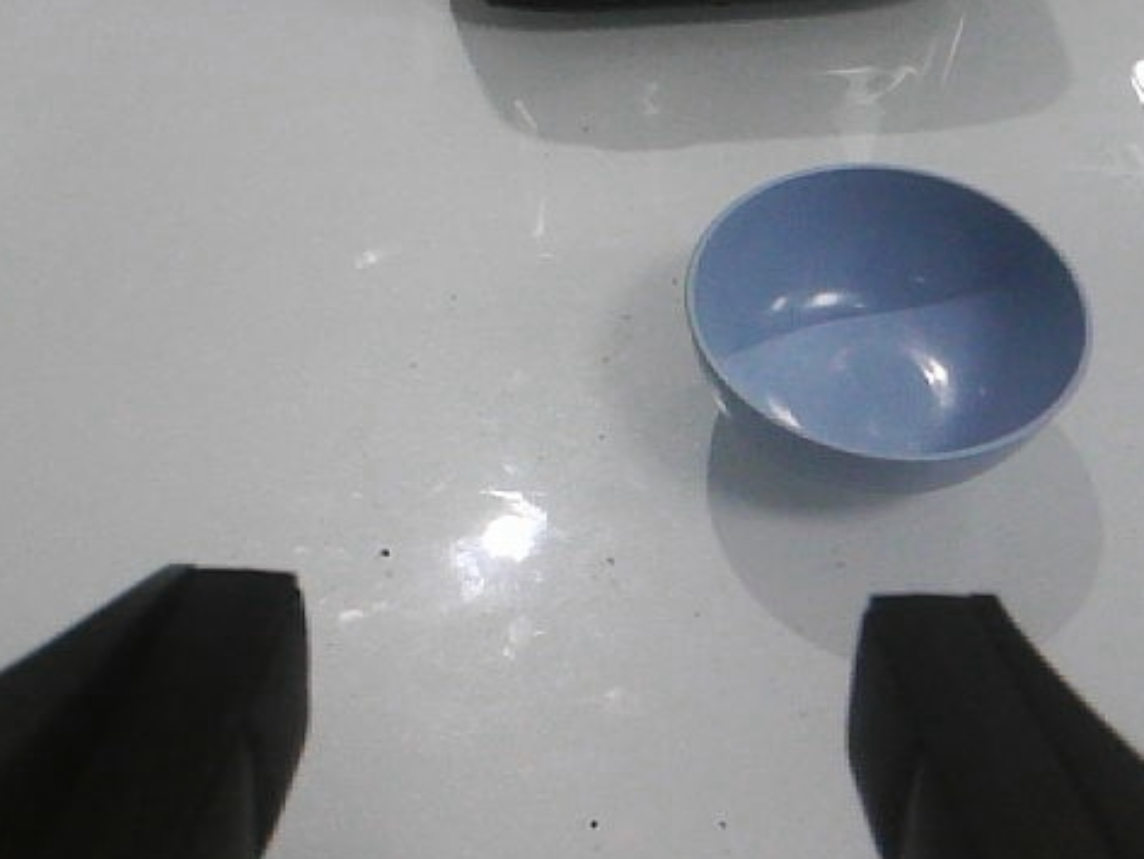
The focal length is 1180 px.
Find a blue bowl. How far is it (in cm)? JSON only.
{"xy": [893, 332], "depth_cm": 45.8}
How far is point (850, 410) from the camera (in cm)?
44.1
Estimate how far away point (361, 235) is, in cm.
50.4
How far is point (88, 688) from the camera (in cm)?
8.8
